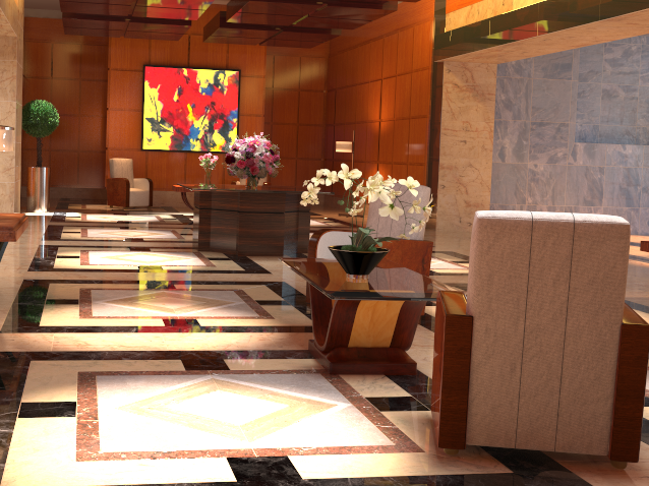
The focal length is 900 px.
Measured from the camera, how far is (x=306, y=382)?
180 inches

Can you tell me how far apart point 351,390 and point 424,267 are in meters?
2.14

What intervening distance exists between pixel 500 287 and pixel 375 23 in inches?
595

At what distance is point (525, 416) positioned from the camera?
138 inches

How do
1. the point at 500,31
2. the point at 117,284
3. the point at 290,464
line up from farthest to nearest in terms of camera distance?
the point at 500,31 → the point at 117,284 → the point at 290,464

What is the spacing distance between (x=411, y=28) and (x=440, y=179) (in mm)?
2957

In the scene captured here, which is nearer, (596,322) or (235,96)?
(596,322)

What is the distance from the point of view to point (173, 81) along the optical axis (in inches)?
708

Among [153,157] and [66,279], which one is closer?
[66,279]

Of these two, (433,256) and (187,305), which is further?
(433,256)

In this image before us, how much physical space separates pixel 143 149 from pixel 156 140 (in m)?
0.31

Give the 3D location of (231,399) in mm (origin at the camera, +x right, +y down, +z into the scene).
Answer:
(-435, 726, 4201)

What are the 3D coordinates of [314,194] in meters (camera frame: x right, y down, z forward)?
(-0.05, -0.25, 4.68)

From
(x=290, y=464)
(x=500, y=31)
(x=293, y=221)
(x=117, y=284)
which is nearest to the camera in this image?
(x=290, y=464)

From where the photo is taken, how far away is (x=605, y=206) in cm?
1571

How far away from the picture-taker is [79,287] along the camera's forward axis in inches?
287

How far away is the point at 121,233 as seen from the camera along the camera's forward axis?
12.1m

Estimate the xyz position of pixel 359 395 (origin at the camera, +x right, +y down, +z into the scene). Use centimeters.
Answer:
(17, 73, 441)

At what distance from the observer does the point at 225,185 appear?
1094 centimetres

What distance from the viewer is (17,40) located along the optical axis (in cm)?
1288

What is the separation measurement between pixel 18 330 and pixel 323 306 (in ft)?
6.22

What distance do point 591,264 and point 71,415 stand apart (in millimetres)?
2188

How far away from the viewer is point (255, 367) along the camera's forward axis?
4842 millimetres
